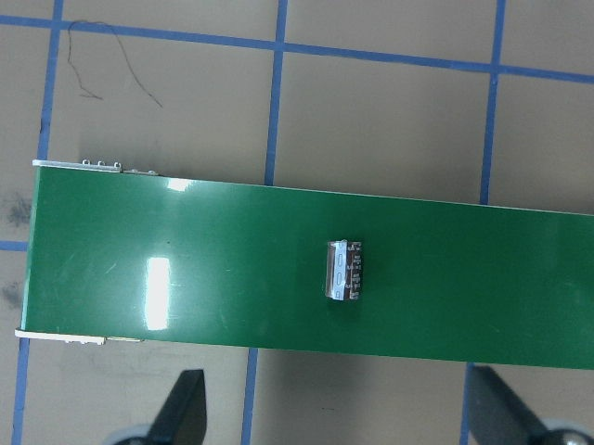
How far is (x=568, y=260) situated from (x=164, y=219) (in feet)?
1.278

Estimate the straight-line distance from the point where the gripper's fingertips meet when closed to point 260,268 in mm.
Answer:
251

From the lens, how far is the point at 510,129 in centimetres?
48.7

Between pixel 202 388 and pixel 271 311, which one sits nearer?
pixel 202 388

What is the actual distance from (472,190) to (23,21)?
0.526m

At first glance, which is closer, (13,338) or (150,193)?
(150,193)

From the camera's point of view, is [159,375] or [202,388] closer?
[202,388]

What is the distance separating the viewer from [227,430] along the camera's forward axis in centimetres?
46.4

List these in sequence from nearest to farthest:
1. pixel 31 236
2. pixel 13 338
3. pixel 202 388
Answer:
pixel 202 388 < pixel 31 236 < pixel 13 338

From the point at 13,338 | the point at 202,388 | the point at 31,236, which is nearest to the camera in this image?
the point at 202,388

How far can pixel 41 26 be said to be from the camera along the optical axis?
46.2 centimetres

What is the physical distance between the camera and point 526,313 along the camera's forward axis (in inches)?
16.25

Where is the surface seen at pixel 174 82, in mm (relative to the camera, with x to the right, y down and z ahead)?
(-139, -152, 468)

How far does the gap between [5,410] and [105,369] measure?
0.371 ft

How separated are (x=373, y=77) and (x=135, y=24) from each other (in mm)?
268

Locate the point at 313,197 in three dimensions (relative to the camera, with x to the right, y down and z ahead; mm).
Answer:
(12, -23, 409)

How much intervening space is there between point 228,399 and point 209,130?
0.293m

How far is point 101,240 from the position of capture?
1.306 feet

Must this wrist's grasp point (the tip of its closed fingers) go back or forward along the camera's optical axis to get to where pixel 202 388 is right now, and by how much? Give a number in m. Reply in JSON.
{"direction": "back", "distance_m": 0.019}

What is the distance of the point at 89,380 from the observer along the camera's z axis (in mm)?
457

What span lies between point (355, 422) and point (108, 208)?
34.2 centimetres

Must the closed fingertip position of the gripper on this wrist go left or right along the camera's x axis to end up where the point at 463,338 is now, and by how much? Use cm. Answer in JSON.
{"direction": "right", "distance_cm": 14.3}

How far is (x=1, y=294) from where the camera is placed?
17.88 inches

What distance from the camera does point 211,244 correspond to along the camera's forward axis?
1.326 feet

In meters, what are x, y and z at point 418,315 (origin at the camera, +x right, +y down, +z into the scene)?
(0.112, 0.090, 0.410)

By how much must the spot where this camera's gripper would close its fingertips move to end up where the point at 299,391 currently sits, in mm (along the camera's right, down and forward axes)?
(-14, 127, 309)

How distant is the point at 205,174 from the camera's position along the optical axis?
0.468 meters
